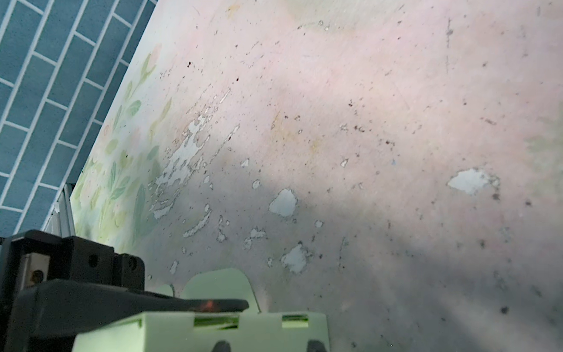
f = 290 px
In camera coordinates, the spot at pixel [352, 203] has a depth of 16.2 centimeters.
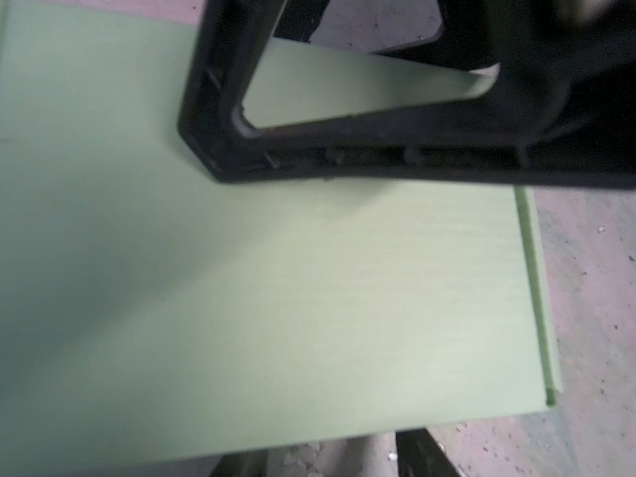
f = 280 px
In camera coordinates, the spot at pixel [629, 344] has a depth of 13.6 centimeters.
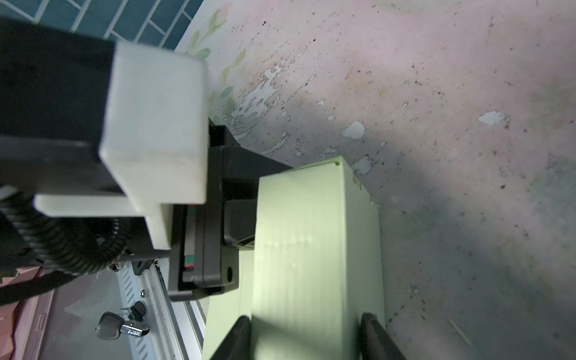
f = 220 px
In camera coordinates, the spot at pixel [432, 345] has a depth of 13.4 centimeters.
